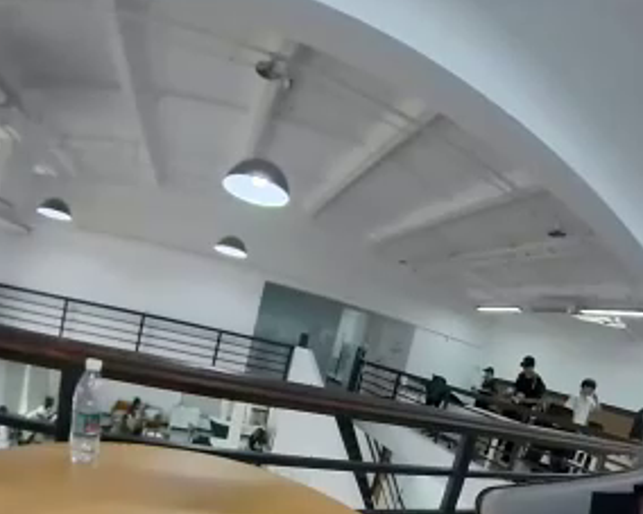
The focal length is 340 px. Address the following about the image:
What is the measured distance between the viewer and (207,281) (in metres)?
6.445

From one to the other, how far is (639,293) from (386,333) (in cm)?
480.9

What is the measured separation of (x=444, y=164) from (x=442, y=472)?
3.897 meters

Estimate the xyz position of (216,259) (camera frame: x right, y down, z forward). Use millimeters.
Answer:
(-2006, -12, 6569)

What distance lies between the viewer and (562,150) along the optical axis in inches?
54.91

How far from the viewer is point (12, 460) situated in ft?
1.524

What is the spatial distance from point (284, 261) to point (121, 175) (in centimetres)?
339.7

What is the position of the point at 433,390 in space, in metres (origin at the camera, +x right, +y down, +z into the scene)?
(1.825, 2.055, 4.999)

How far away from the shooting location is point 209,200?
6.585 meters

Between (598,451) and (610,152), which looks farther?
(610,152)

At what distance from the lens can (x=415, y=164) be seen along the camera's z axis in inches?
177.14

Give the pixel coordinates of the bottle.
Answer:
(84, 413)

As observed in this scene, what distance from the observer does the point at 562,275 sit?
16.898 ft

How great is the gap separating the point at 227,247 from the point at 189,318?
5.583 feet

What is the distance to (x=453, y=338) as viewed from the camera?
23.697 feet

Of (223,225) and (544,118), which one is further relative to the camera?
(223,225)

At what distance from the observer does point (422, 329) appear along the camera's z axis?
741.2 cm

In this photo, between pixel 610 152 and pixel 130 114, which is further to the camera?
pixel 130 114
